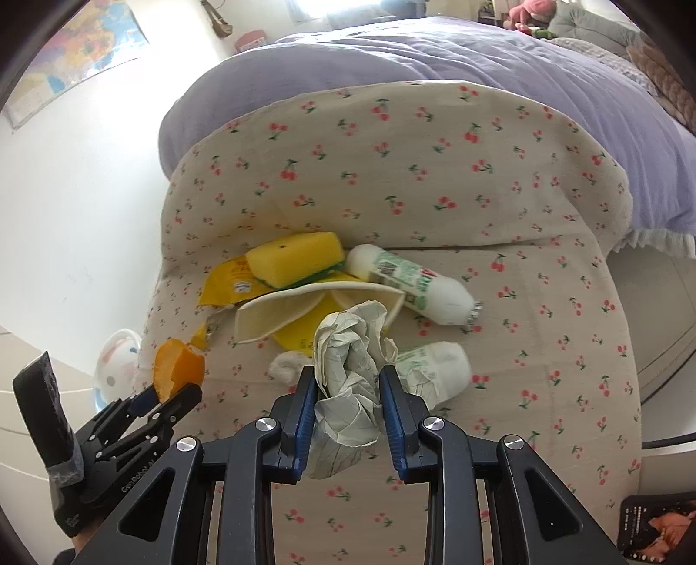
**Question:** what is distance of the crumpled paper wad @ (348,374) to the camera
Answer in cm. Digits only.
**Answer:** 11.1

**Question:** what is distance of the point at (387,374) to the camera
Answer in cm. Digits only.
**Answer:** 10.8

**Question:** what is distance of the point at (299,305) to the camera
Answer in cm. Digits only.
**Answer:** 20.6

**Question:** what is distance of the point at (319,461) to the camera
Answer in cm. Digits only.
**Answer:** 9.7

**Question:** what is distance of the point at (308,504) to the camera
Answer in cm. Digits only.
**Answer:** 17.1

